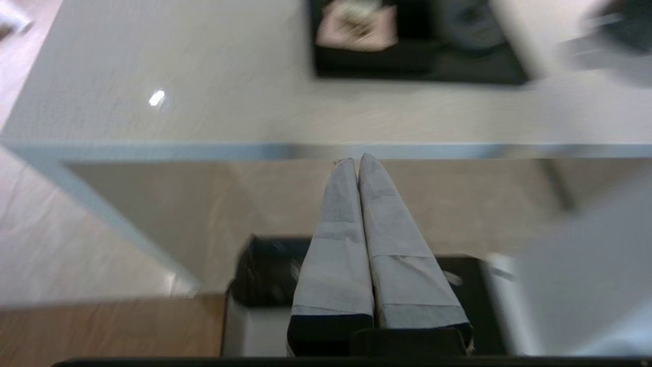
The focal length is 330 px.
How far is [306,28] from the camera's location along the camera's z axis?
0.506 m

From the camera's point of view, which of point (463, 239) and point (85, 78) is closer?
point (85, 78)

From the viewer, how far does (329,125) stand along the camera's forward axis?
43.0cm

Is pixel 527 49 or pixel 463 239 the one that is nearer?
pixel 527 49

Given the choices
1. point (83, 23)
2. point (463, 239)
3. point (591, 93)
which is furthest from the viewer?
point (463, 239)

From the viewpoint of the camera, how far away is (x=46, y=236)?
45.93 inches

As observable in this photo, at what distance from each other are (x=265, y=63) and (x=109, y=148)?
22.4 cm

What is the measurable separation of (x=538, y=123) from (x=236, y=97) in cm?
42.9

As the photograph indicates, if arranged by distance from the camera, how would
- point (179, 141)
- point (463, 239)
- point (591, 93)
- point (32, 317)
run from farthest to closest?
point (463, 239), point (32, 317), point (591, 93), point (179, 141)

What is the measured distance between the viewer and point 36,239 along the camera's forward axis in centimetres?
115.8

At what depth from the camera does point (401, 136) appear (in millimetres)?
437

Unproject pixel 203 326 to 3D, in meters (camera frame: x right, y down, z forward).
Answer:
(-0.390, 0.436, 1.022)

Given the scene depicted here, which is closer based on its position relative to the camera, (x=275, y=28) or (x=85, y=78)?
(x=85, y=78)

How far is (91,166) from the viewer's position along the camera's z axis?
0.442 metres

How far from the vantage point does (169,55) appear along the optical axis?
1.466 feet

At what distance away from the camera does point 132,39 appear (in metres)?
0.451

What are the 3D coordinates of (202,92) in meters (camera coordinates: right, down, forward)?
(-0.163, -0.120, 0.427)

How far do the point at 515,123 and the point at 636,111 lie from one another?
0.709 feet

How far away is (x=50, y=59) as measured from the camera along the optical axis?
1.377 ft

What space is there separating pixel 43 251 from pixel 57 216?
12.7 centimetres

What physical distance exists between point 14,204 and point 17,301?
35.3 centimetres

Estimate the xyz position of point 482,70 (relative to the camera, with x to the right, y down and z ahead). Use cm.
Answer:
(23.6, -17.8, 51.5)

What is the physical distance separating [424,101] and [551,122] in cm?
19.6
